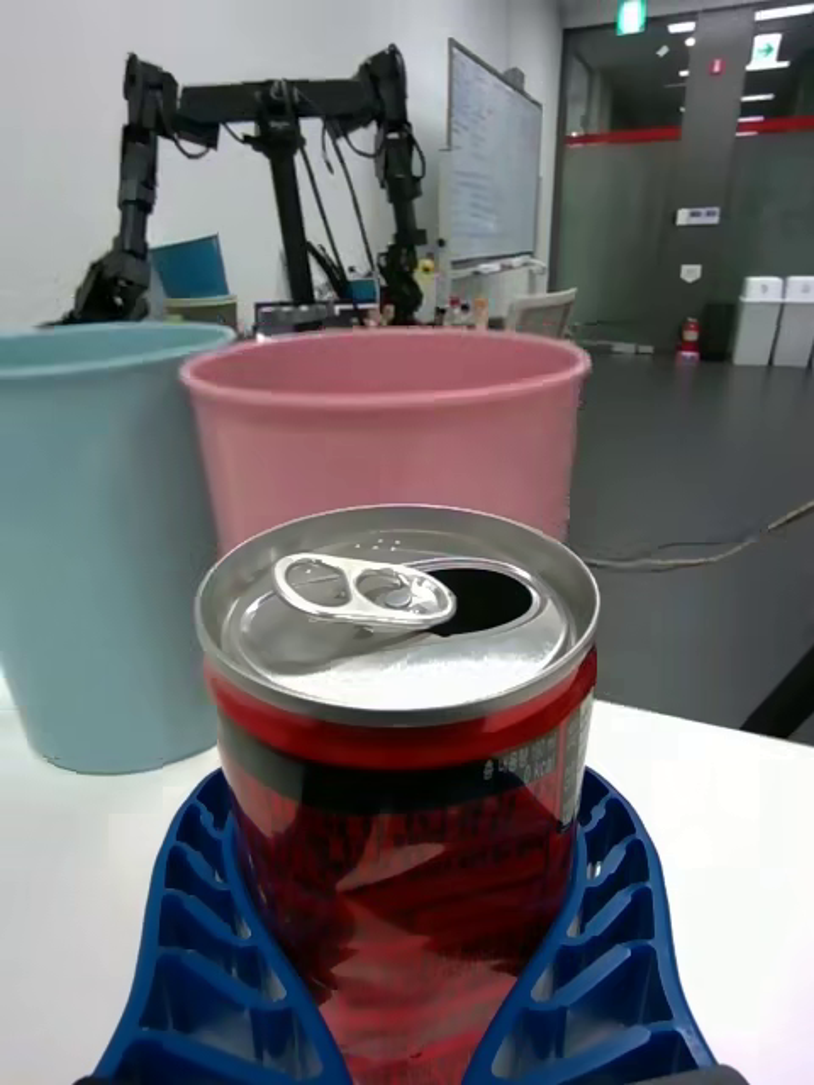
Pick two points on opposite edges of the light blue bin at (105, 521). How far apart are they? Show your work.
Actual size ≈ 26.5 cm
Edges: (116, 326), (116, 772)
Size in pixels = 772 − 326 = 446 px
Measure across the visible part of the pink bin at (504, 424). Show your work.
Actual size ≈ 14.1 cm
Edges: (200, 443), (576, 428)
Size in pixels = √((576 − 200)² + (443 − 428)²) = 376 px
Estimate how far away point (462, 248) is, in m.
3.271
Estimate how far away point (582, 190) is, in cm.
614.2
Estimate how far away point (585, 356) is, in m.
0.263
